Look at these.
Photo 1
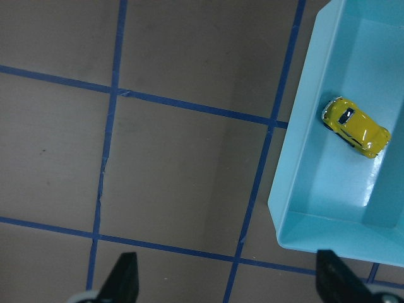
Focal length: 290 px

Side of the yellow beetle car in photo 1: right.
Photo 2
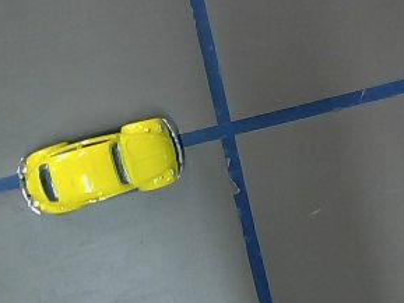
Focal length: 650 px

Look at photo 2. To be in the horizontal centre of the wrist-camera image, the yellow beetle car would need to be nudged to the right.
